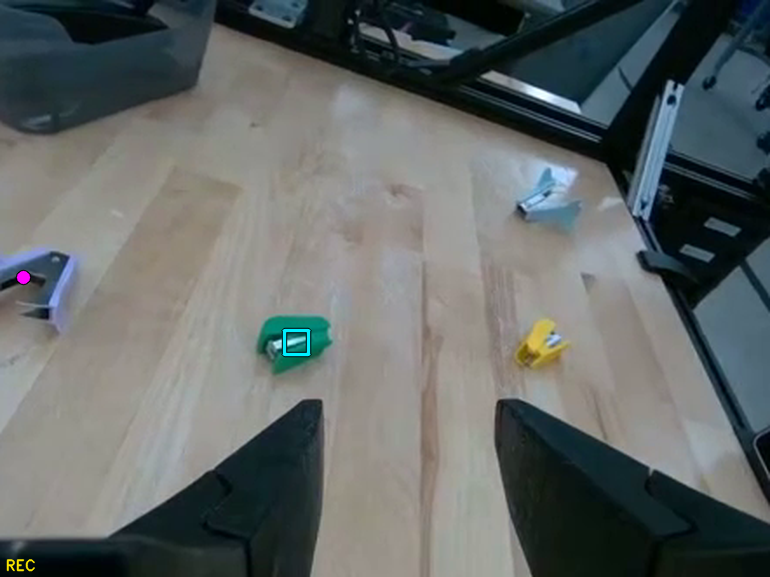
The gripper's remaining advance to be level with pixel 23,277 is 6.7 inches.
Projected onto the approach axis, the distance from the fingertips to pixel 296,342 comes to 7.2 inches.
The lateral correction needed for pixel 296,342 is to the left.
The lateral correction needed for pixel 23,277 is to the left.
